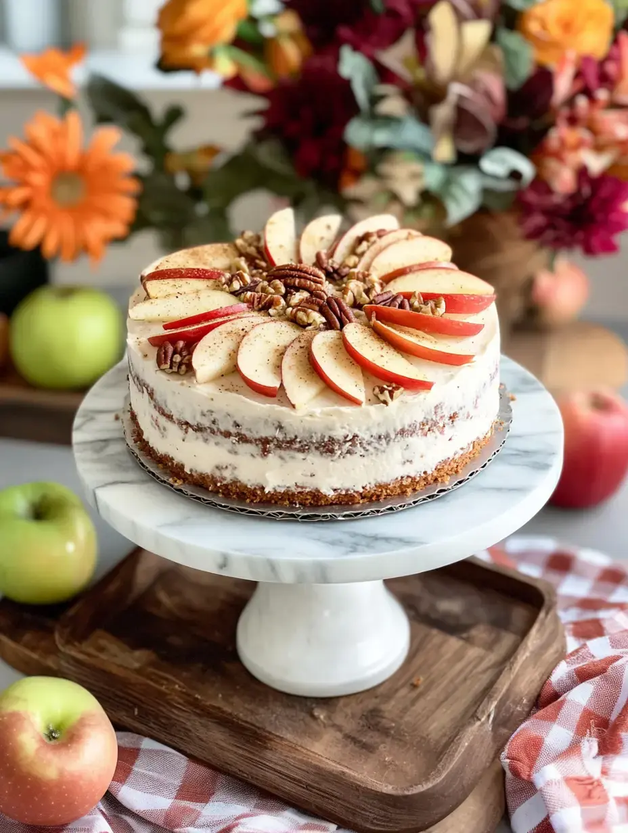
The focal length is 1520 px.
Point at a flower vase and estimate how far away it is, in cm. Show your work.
Pixel: (501, 262)
Endpoints: (476, 214), (530, 322)
Size in the image = √((530 − 476)² + (322 − 214)²) = 121 px
Real size ≈ 9.2 cm
Distance from the camera = focal length × real size ÷ size in the image = 1520 × 9.2 ÷ 121 = 115.6 cm
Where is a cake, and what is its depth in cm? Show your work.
Pixel: (312, 363)
Endpoints: (130, 368), (498, 358)
Size in the image = √((498 − 130)² + (368 − 358)²) = 368 px
Real size ≈ 20.9 cm
Distance from the camera = focal length × real size ÷ size in the image = 1520 × 20.9 ÷ 368 = 86.3 cm
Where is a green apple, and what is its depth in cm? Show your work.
Pixel: (65, 337)
Endpoints: (11, 352), (121, 320)
Size in the image = √((121 − 11)² + (352 − 320)²) = 115 px
Real size ≈ 9.2 cm
Distance from the camera = focal length × real size ÷ size in the image = 1520 × 9.2 ÷ 115 = 121.6 cm
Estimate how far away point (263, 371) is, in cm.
84.0
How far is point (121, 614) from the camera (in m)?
1.03
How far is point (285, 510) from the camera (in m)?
0.85
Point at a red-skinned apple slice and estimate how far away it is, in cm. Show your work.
Pixel: (423, 320)
Endpoints: (363, 310), (481, 330)
Size in the image = √((481 − 363)² + (330 − 310)²) = 120 px
Real size ≈ 6.9 cm
Distance from the camera = focal length × real size ÷ size in the image = 1520 × 6.9 ÷ 120 = 87.4 cm
